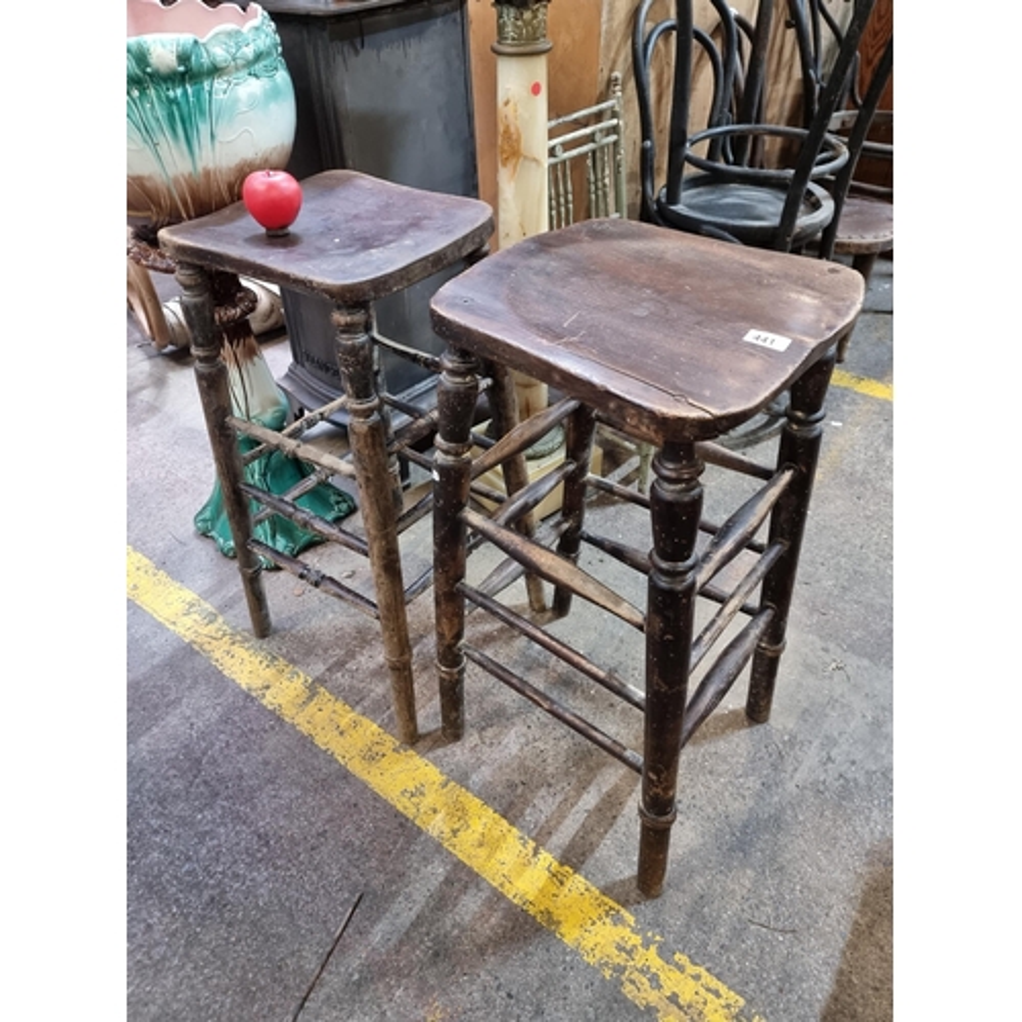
Give me a length estimate for the stool foot near (653, 851). I need it in meters.

0.09

Depth estimate for the turned stool leg near (667, 648), please. I need it in meters.

1.23

How much is the width of the turned stool leg near (667, 648)? I need it in meters.

0.04

In this image, is the stool foot near (653, 851) narrower than 0.05 meters? True or false?

true

Along whichever side is longest, how long is the wooden seat top near (653, 321)? I need it in meters.

0.42

What does the red apple measure across? I need it in meters.

0.08

